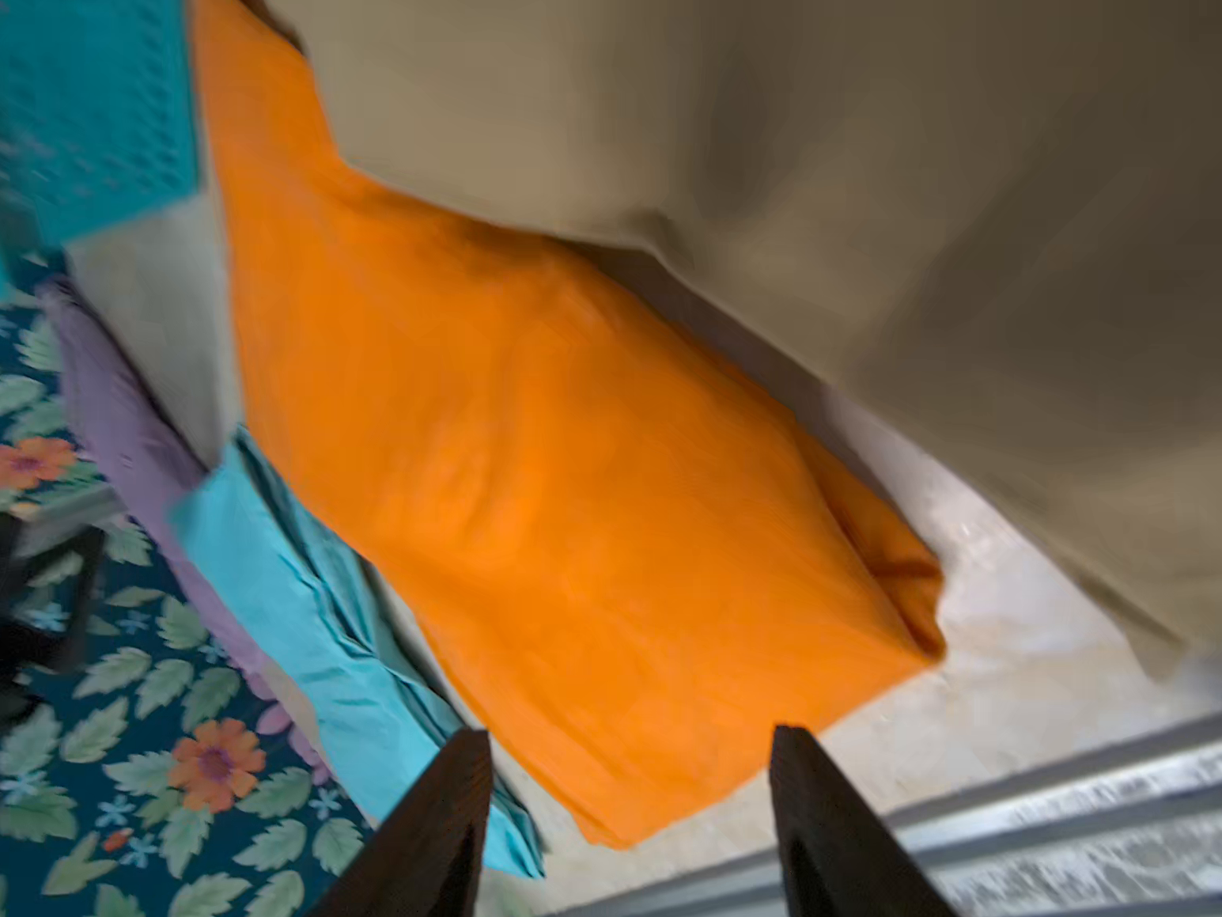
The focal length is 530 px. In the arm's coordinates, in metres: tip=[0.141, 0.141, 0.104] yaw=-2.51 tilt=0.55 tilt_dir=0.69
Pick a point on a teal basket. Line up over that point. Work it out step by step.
Teal basket: at (19, 98)
Where the gripper would land: (746, 531)
Offset right in the image ≈ -0.321 m
Offset up in the image ≈ 0.107 m
Image right, in the arm's axes = (cos(yaw), sin(yaw)) = (cos(-2.51), sin(-2.51)) = (-0.807, -0.590)
Image up, in the arm's axes = (-sin(yaw), cos(yaw)) = (0.590, -0.807)
Move = offset right × image right + offset up × image up = -0.321 × (-0.807, -0.590) + 0.107 × (0.590, -0.807) = (0.322, 0.103) m
Target = tip + move = (0.141, 0.141) + (0.322, 0.103) = (0.463, 0.244) m
Length of the move = √(0.322² + 0.103²) = 0.338 m
Already lined up (within 0.02 m)? 0.338 ≥ 0.02, so no
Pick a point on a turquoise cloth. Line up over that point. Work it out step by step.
Turquoise cloth: at (283, 573)
Where the gripper would land: (746, 531)
Offset right in the image ≈ -0.288 m
Offset up in the image ≈ -0.136 m
Image right, in the arm's axes = (cos(yaw), sin(yaw)) = (cos(-2.51), sin(-2.51)) = (-0.807, -0.590)
Image up, in the arm's axes = (-sin(yaw), cos(yaw)) = (0.590, -0.807)
Move = offset right × image right + offset up × image up = -0.288 × (-0.807, -0.590) + (-0.136) × (0.590, -0.807) = (0.152, 0.280) m
Target = tip + move = (0.141, 0.141) + (0.152, 0.280) = (0.293, 0.421) m
Length of the move = √(0.152² + 0.280²) = 0.319 m
Already lined up (within 0.02 m)? 0.319 ≥ 0.02, so no
